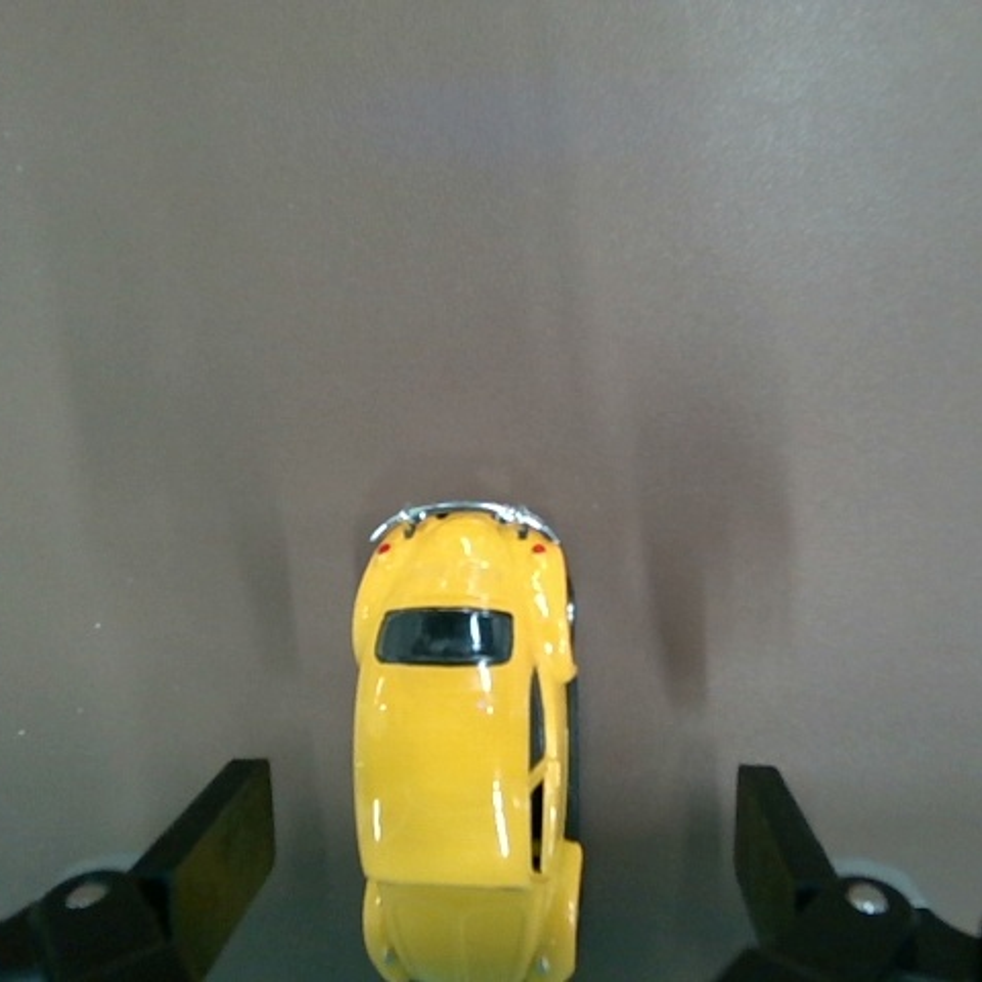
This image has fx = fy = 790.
**How far should the hand move laterally to line up with the yellow beetle car at column 465, row 704?**
left: 0.3 in

